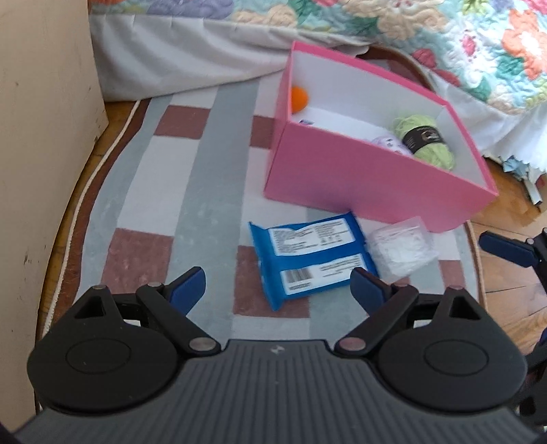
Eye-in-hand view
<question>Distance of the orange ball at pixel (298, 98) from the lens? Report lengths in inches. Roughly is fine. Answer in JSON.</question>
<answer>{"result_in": 14}</answer>
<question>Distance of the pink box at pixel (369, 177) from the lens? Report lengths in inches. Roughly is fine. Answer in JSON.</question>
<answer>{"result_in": 9}</answer>
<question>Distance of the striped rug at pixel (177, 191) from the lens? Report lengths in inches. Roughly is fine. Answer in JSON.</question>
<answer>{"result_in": 10}</answer>
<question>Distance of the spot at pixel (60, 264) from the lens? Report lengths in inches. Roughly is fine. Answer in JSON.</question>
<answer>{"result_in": 7}</answer>
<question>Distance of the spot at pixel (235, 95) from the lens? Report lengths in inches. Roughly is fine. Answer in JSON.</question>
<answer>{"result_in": 14}</answer>
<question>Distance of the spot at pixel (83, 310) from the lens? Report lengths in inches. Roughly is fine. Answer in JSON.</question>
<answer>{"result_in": 3}</answer>
